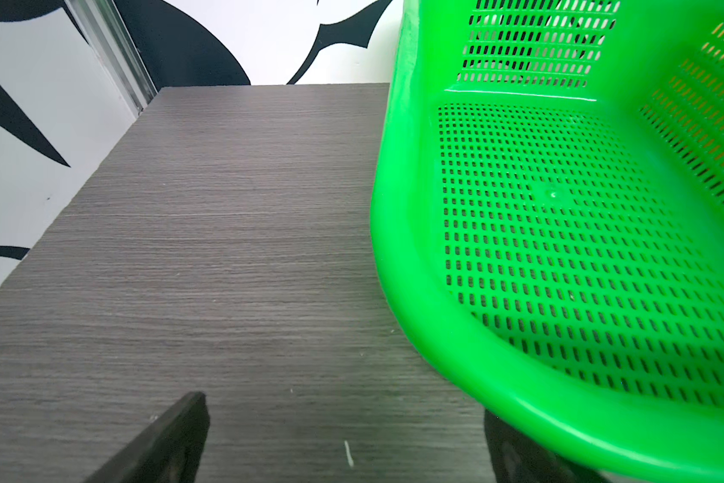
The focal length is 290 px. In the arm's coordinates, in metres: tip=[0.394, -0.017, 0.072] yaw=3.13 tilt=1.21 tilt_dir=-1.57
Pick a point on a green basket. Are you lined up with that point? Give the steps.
Green basket: pixel (558, 202)
Going straight down, the gripper lands at: (341, 443)
Gap right in the picture: about 0.165 m
Gap up in the picture: about 0.144 m
Picture right, in the arm's axes = (cos(yaw), sin(yaw)) = (cos(3.13), sin(3.13)) = (-1.000, 0.012)
Picture up, in the arm's axes = (-sin(yaw), cos(yaw)) = (-0.012, -1.000)
Move = gap right * picture right + gap up * picture up = 0.165 * (-1.000, 0.012) + 0.144 * (-0.012, -1.000) = (-0.167, -0.142) m
New position = tip + move = (0.394, -0.017) + (-0.167, -0.142) = (0.227, -0.159) m
Distance to move = sqrt((-0.167)^2 + (-0.142)^2) = 0.219 m
Lined up (within 0.02 m)? 0.219 >= 0.02, so no
